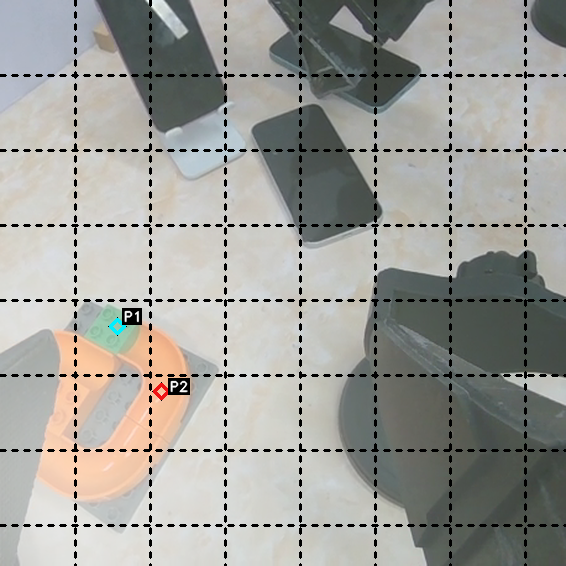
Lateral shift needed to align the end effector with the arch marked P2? left 1.6 inches
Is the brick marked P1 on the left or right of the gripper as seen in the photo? left
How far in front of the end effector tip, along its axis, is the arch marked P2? approx. 3.6 inches
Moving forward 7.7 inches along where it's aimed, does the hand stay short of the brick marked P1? no
